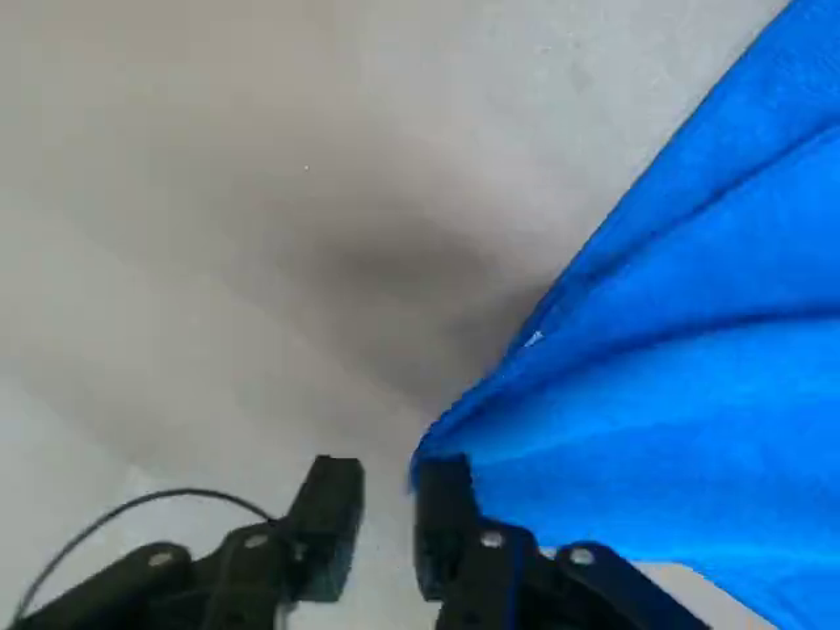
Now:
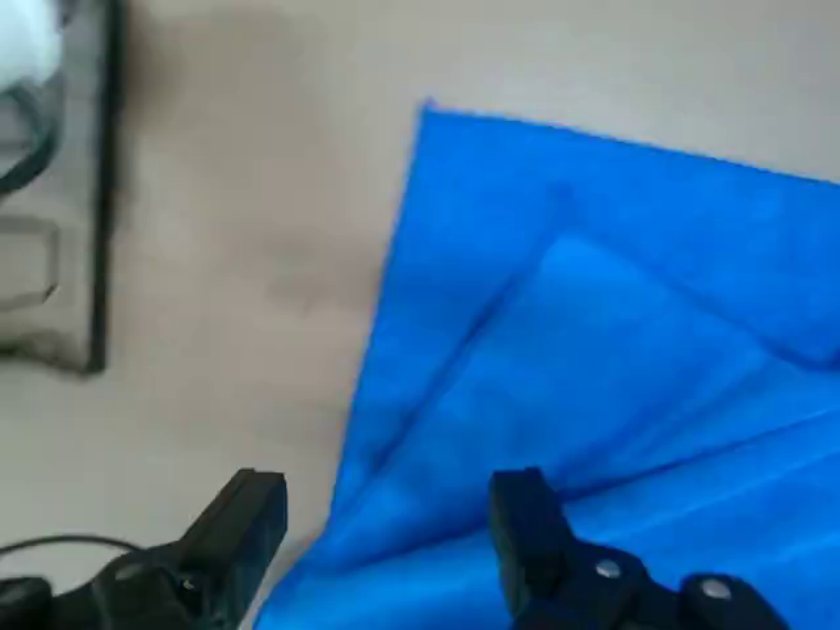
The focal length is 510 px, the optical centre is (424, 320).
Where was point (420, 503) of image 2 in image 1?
[723, 262]
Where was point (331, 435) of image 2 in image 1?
[649, 129]
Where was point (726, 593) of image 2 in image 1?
on the gripper
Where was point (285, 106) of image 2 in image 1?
out of view
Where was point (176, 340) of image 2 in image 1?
out of view
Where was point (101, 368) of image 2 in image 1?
out of view
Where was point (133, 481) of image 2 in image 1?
[303, 114]
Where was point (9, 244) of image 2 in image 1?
out of view
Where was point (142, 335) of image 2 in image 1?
out of view
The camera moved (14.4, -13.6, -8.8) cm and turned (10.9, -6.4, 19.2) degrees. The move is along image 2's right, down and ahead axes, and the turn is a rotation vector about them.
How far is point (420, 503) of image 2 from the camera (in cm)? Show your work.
Same point in image 1: (723, 262)
Lens distortion: small
Corrected for the turn = (723, 262) rotated by (-10.9, 6.4, -19.2) degrees = (774, 247)
Disparity in x = 774 - 420 = 354 px
Pixels from centre = 774 - 424 = 350 px
Depth = (focal length · move right - pixels from centre · move ahead) / disparity = (510 · 14.4 - 350 · (-8.8)) / 354 = (7344 - (-3080)) / 354 = 10424 / 354 = 29.4 cm
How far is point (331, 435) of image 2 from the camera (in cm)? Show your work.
Same point in image 1: (649, 129)
Lens distortion: small
Corrected for the turn = (649, 129) rotated by (-10.9, 6.4, -19.2) degrees = (642, 155)
Disparity in x = 642 - 331 = 311 px
Pixels from centre = 642 - 424 = 218 px
Depth = (focal length · move right - pixels from centre · move ahead) / disparity = (510 · 14.4 - 218 · (-8.8)) / 311 = (7344 - (-1918.4)) / 311 = 9262.4 / 311 = 29.8 cm
